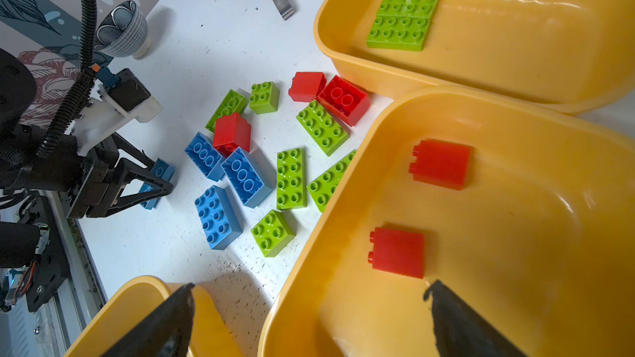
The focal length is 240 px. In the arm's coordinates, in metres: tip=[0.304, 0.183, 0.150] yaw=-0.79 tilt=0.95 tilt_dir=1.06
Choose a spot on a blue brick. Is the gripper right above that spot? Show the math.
Blue brick: pixel (223, 229)
Where the gripper would land: (367, 285)
Offset right in the image ≈ -0.148 m
Offset up in the image ≈ 0.051 m
Image right, in the arm's axes = (cos(yaw), sin(yaw)) = (cos(-0.79), sin(-0.79)) = (0.704, -0.710)
Image up, in the arm's axes = (-sin(yaw), cos(yaw)) = (0.710, 0.704)
Move = offset right × image right + offset up × image up = -0.148 × (0.704, -0.710) + 0.051 × (0.710, 0.704) = (-0.068, 0.141) m
Goal = tip + move = (0.304, 0.183) + (-0.068, 0.141) = (0.236, 0.324) m
Length of the move = √((-0.068)² + 0.141²) = 0.157 m
Lined up (within 0.02 m)? 0.157 ≥ 0.02, so no
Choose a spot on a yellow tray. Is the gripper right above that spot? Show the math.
Yellow tray: pixel (540, 241)
Where the gripper would land: (367, 285)
Offset right in the image ≈ 0.130 m
Offset up in the image ≈ 0.026 m
Image right, in the arm's axes = (cos(yaw), sin(yaw)) = (cos(-0.79), sin(-0.79)) = (0.704, -0.710)
Image up, in the arm's axes = (-sin(yaw), cos(yaw)) = (0.710, 0.704)
Move = offset right × image right + offset up × image up = 0.130 × (0.704, -0.710) + 0.026 × (0.710, 0.704) = (0.110, -0.074) m
Goal = tip + move = (0.304, 0.183) + (0.110, -0.074) = (0.414, 0.109) m
Length of the move = √(0.110² + (-0.074)²) = 0.133 m
Lined up (within 0.02 m)? 0.133 ≥ 0.02, so no
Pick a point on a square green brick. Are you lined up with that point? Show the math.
Square green brick: pixel (273, 234)
Where the gripper would land: (367, 285)
Offset right in the image ≈ -0.084 m
Offset up in the image ≈ 0.043 m
Image right, in the arm's axes = (cos(yaw), sin(yaw)) = (cos(-0.79), sin(-0.79)) = (0.704, -0.710)
Image up, in the arm's axes = (-sin(yaw), cos(yaw)) = (0.710, 0.704)
Move = offset right × image right + offset up × image up = -0.084 × (0.704, -0.710) + 0.043 × (0.710, 0.704) = (-0.029, 0.090) m
Goal = tip + move = (0.304, 0.183) + (-0.029, 0.090) = (0.275, 0.273) m
Length of the move = √((-0.029)² + 0.090²) = 0.095 m
Lined up (within 0.02 m)? 0.095 ≥ 0.02, so no
